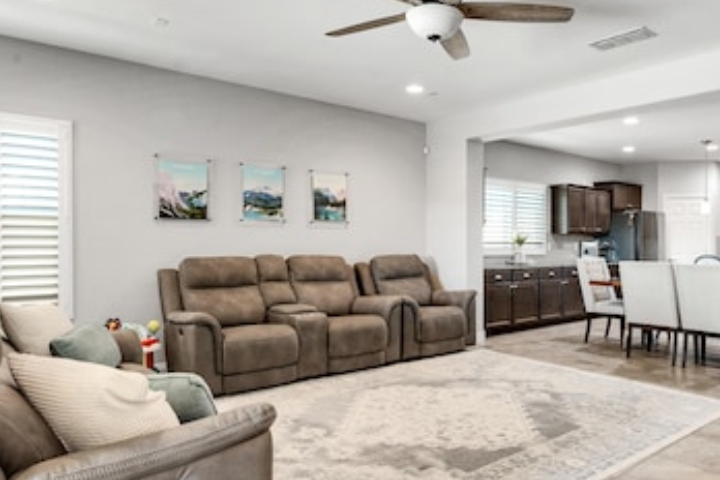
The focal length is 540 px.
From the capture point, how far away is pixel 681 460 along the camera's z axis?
263cm

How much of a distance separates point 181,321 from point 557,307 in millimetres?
5261

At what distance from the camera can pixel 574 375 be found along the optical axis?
14.6ft

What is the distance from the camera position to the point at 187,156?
5208 mm

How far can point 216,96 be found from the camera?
5.38 metres

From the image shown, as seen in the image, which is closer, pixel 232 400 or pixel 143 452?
pixel 143 452

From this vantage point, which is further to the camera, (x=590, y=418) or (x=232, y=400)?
(x=232, y=400)

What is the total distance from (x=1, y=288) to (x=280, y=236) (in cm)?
227

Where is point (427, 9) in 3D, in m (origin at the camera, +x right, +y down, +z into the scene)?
(0.35, -1.15, 2.70)

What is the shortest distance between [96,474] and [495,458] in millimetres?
1986

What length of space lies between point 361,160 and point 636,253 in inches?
208

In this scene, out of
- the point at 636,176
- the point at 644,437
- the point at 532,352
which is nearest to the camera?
the point at 644,437

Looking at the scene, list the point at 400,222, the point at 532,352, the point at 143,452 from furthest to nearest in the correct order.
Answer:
the point at 400,222 > the point at 532,352 > the point at 143,452

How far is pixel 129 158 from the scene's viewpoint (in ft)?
16.3

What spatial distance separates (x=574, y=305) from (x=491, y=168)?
2.39m

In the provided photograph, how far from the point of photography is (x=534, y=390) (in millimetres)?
4042

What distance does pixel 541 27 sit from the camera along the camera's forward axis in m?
3.65

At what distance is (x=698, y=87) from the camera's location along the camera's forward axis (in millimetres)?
4023

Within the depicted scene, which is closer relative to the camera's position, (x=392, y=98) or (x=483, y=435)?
(x=483, y=435)

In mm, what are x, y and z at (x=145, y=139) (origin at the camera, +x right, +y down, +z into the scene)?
(-1790, -860, 5032)

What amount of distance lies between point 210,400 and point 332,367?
109 inches

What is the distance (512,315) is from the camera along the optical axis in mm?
6873

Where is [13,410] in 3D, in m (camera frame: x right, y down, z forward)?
(-0.93, 0.47, 1.64)
